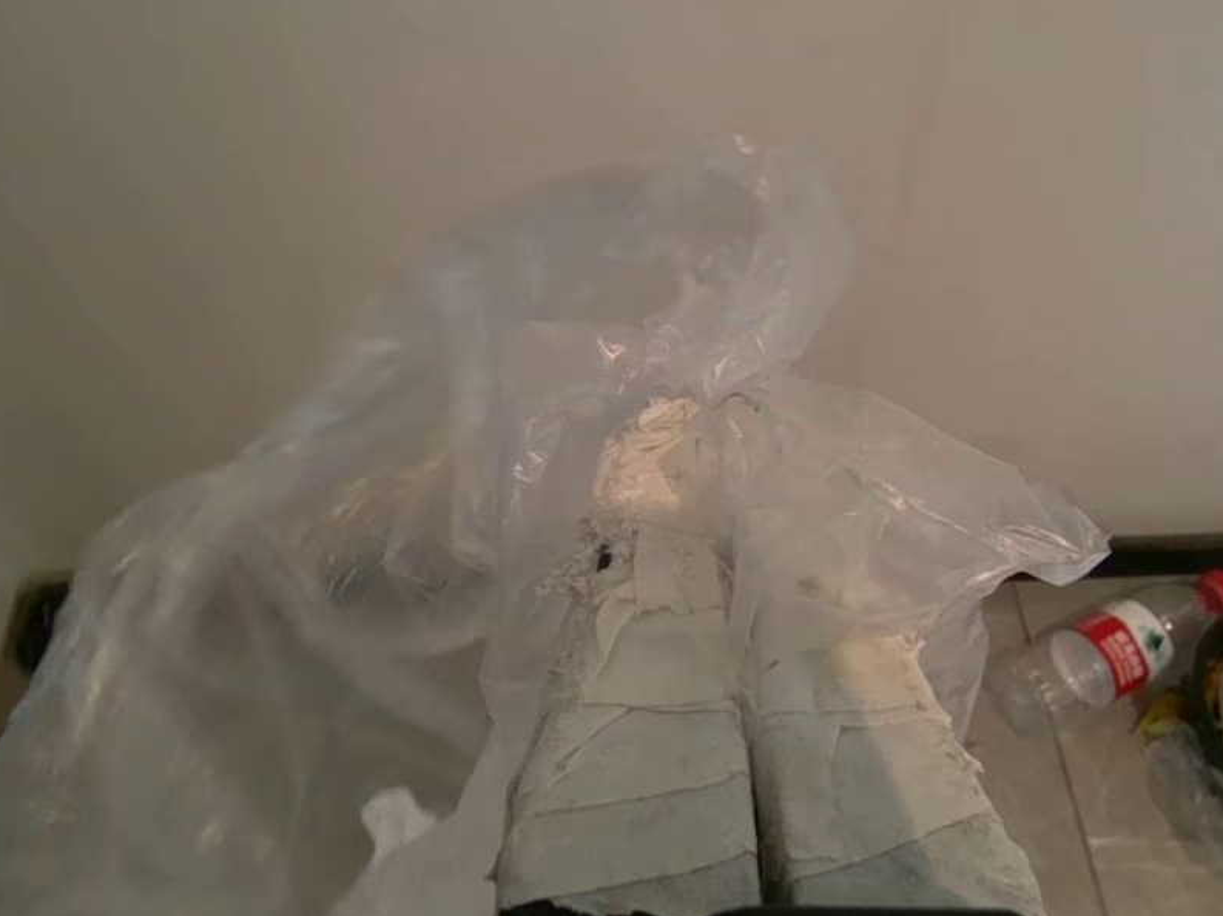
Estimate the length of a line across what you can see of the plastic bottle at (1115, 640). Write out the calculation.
Actual size: about 6.4 cm
Opposite edges: (1100, 607), (1138, 690)
Size in pixels = sqrt((1138 - 1100)^2 + (690 - 607)^2) = 91 px
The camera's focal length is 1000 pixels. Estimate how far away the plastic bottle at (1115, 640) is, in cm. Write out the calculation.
Depth = focal length * actual size / size in pixels = 1000 * 6.4 / 91 = 70.3 cm
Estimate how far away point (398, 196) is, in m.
0.524
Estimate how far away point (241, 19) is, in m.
0.446
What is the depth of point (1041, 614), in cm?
81.2
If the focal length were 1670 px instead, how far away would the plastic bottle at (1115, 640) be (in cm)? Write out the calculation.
Depth = focal length * actual size / size in pixels = 1670 * 6.4 / 91 = 117.5 cm
